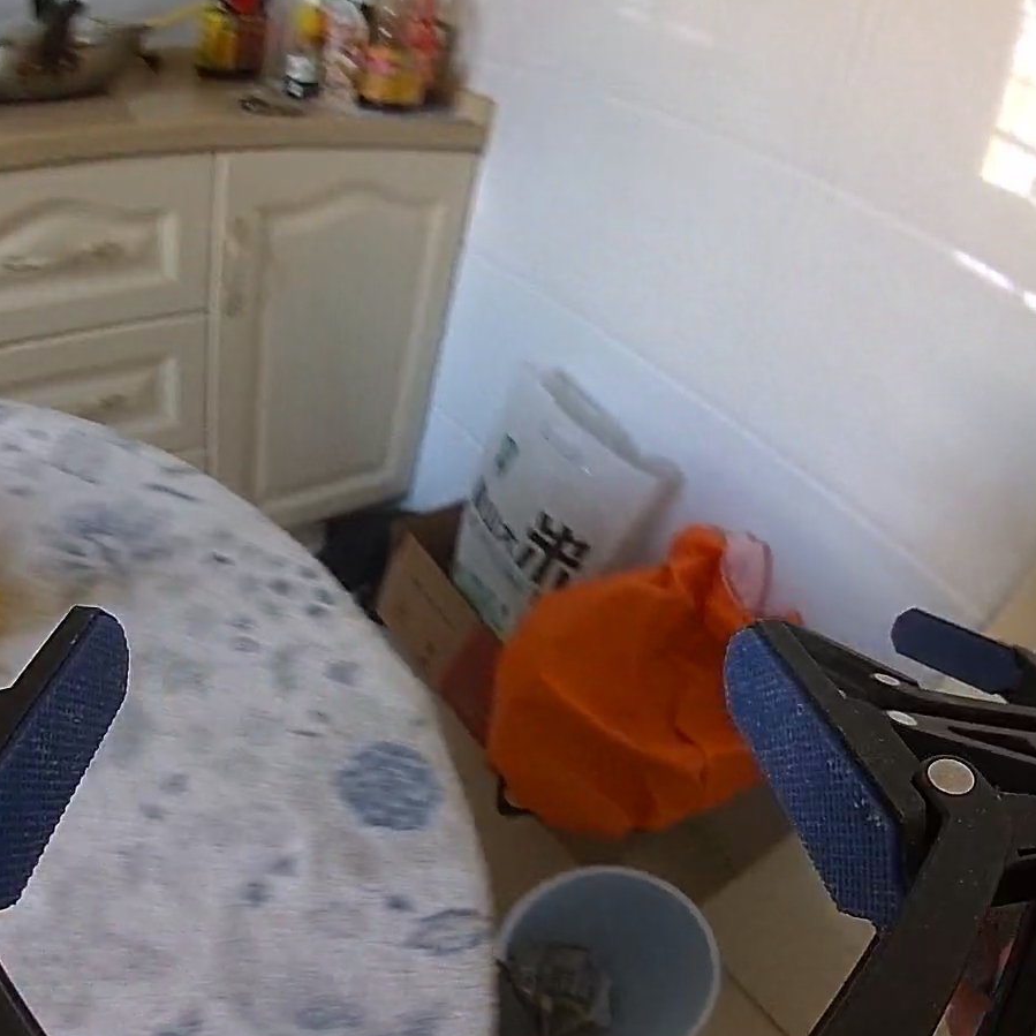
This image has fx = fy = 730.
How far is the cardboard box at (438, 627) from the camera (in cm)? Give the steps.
True size ≈ 34.5 cm
Edges: (406, 520), (470, 732)
Apparent size = √((470 − 406)² + (732 − 520)²) = 221 px
Depth = focal length × true size / apparent size = 730 × 34.5 / 221 = 114.0 cm
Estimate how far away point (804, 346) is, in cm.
70.3
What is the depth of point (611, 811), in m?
0.689
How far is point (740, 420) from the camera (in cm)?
79.1
